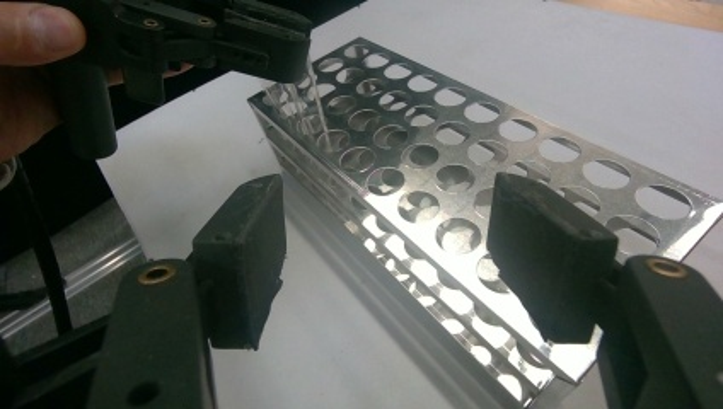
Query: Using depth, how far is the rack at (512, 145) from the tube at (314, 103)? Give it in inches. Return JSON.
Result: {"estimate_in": 4.6}
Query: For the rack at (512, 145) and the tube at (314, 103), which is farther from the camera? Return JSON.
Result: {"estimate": "tube"}
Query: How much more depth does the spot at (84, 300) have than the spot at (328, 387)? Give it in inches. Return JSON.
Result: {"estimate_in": 35.5}
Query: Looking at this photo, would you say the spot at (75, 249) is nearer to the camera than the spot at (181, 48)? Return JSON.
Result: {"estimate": false}
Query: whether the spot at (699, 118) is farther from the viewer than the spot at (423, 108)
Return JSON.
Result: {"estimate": true}
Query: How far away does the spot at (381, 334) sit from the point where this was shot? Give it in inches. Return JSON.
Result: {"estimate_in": 8.2}
